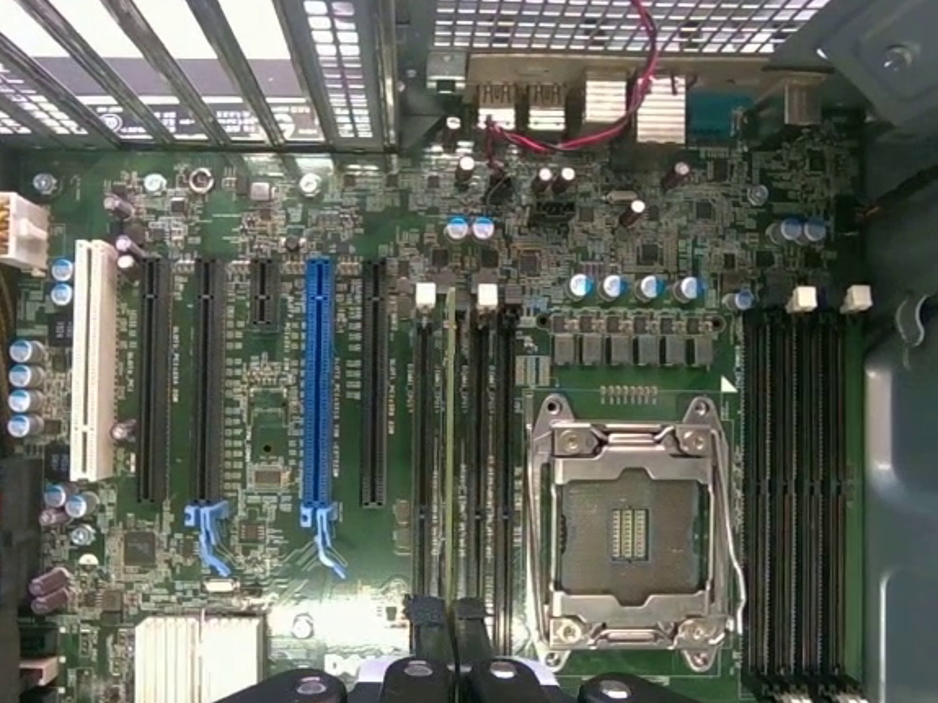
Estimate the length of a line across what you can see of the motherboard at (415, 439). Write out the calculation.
True size ≈ 32.2 cm
Opposite edges: (17, 441), (860, 437)
Apparent size = √((860 - 17)² + (441 - 437)²) = 843 px
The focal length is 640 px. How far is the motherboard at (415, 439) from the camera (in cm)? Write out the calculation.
Distance = focal length × true size / apparent size = 640 × 32.2 / 843 = 24.4 cm
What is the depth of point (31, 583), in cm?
23.0
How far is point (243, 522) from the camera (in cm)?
24.2
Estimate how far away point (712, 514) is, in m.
0.24
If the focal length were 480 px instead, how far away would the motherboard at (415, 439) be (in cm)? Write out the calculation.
Distance = focal length × true size / apparent size = 480 × 32.2 / 843 = 18.3 cm
